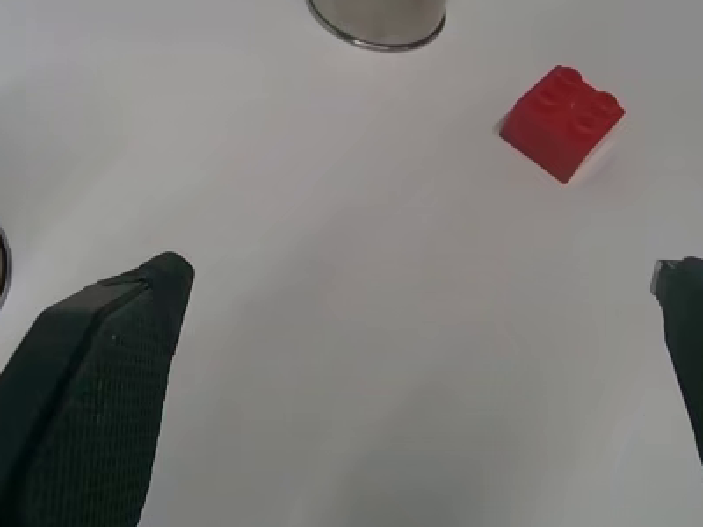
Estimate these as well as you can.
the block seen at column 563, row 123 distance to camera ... 24.8 cm
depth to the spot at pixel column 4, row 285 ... 19.9 cm
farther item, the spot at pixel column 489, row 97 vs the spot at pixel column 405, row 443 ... The spot at pixel column 489, row 97
